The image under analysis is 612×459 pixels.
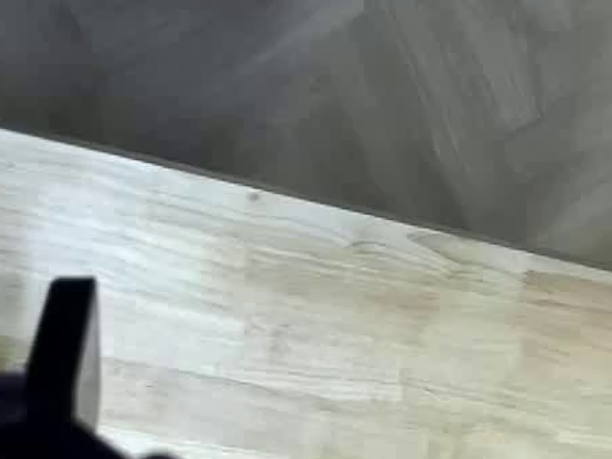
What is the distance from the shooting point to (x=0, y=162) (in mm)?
618

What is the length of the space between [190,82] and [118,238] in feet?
2.390

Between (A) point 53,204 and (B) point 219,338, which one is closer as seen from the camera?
(A) point 53,204

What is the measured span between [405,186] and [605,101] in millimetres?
324

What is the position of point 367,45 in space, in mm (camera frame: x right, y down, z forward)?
(82, -257, 1402)

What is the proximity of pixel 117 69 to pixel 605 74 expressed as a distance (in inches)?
28.14

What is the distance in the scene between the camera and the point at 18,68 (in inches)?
50.43

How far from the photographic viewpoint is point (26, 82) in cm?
129.0

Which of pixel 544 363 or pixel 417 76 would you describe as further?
pixel 417 76

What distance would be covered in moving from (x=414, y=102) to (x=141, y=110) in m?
0.391

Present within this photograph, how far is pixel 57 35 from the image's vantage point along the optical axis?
1284 millimetres

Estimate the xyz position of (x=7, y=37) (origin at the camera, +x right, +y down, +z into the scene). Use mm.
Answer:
(-393, -253, 1266)

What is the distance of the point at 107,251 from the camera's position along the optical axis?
65.5cm

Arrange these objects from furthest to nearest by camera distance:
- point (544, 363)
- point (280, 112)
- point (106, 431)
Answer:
point (280, 112) → point (544, 363) → point (106, 431)

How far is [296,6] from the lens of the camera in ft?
4.457

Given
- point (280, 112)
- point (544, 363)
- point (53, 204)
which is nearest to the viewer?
point (53, 204)

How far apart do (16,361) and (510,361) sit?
364 mm

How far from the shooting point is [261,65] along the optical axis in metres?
1.371

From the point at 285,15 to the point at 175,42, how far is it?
0.155 meters

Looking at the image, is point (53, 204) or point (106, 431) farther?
point (106, 431)

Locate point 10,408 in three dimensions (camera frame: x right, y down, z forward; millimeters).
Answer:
(-35, 21, 114)

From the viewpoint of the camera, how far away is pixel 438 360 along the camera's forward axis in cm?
75.3

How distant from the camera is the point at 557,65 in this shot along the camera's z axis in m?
1.489
